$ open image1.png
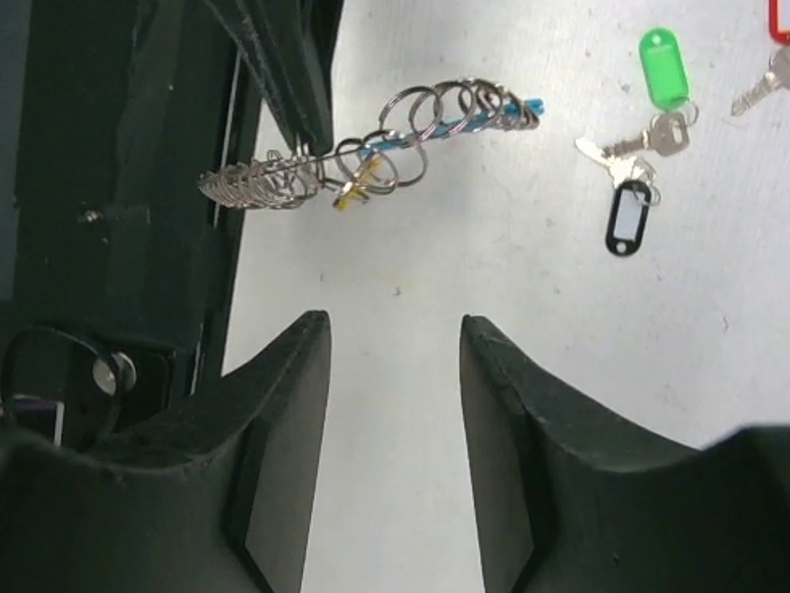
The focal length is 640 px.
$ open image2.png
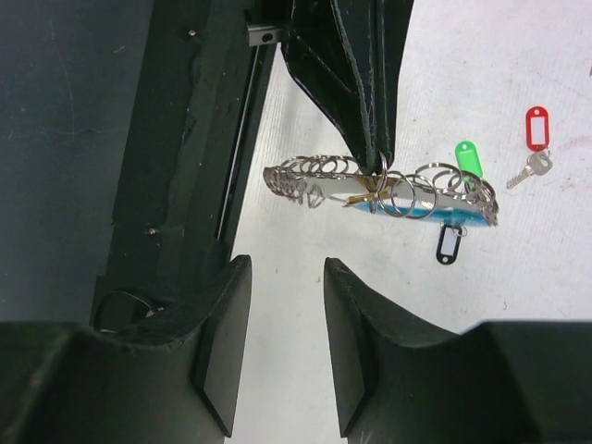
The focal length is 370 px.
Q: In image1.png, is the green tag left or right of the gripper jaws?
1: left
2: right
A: 2
